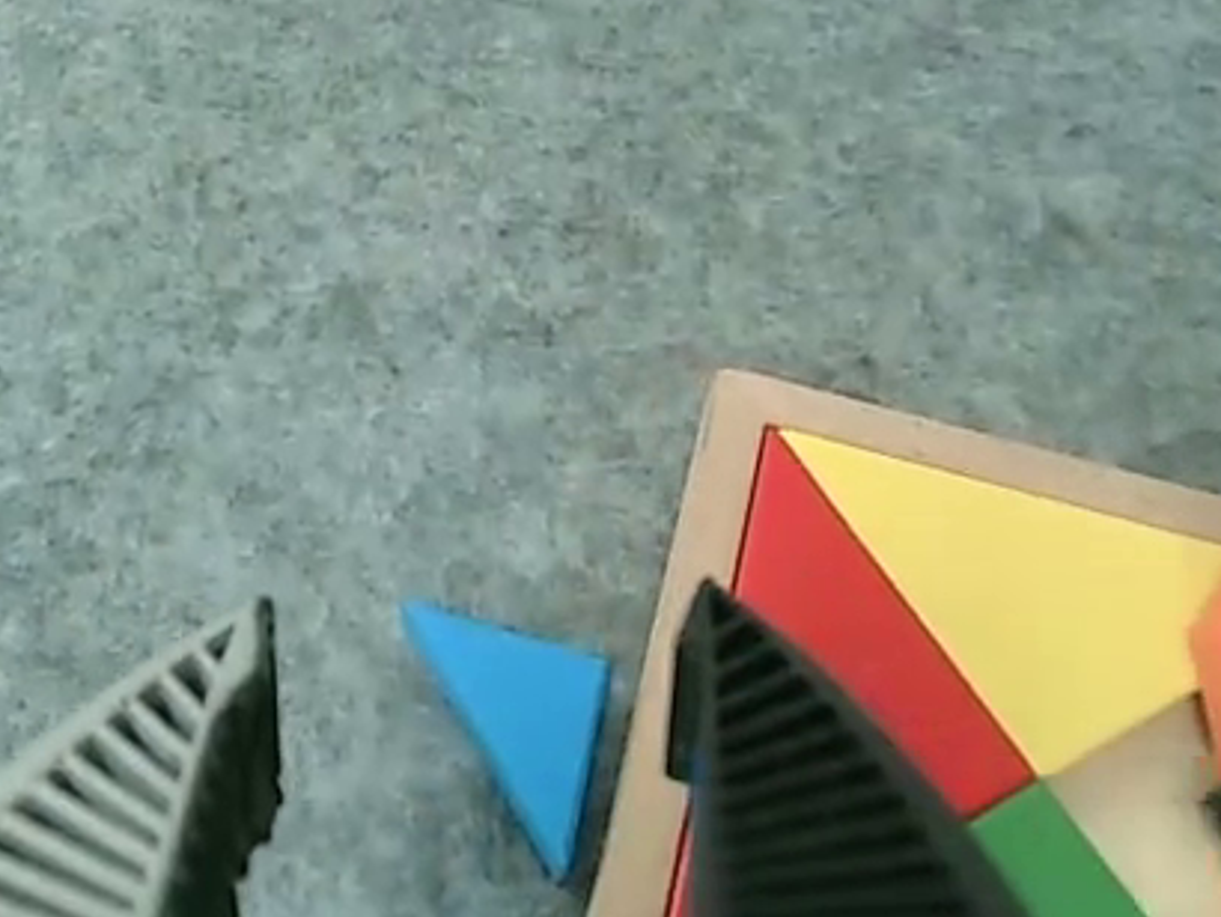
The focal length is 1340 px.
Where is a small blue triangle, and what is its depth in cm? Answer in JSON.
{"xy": [528, 698], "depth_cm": 20.8}
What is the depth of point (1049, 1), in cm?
29.8
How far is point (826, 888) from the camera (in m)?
0.086
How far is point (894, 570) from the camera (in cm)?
21.7
